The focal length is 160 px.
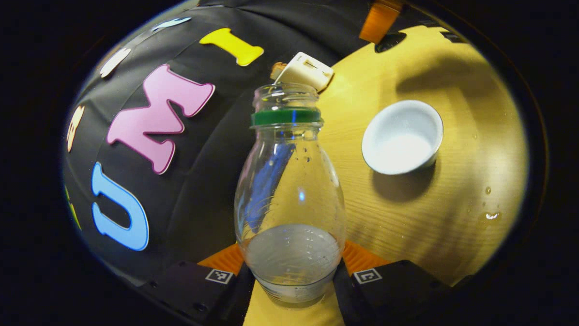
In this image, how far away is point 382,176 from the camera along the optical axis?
0.542ft

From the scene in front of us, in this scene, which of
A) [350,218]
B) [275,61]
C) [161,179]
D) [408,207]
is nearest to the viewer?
[408,207]

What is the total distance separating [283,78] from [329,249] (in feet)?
1.850

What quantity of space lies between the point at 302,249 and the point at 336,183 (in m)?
0.043

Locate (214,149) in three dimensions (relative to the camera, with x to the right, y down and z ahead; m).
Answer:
(-0.250, -0.052, 0.470)

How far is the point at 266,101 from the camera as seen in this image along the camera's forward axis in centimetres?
7.5

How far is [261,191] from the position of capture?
0.229 feet

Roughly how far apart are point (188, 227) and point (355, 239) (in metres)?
0.524

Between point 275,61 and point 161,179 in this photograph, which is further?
point 275,61

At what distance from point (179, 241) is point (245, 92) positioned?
0.674 metres

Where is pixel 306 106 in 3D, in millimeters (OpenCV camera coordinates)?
(9, -33, 75)

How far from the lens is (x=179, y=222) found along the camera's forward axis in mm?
394

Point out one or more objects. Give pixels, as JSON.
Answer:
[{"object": "open teacup", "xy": [402, 136]}, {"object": "tilted water bottle", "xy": [290, 201]}]

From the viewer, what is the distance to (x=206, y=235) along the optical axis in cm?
44.5

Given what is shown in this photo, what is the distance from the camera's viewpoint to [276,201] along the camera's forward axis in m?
0.068

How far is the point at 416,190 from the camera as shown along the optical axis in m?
0.115

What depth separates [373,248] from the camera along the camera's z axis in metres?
0.126

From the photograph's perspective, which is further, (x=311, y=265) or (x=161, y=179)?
(x=161, y=179)
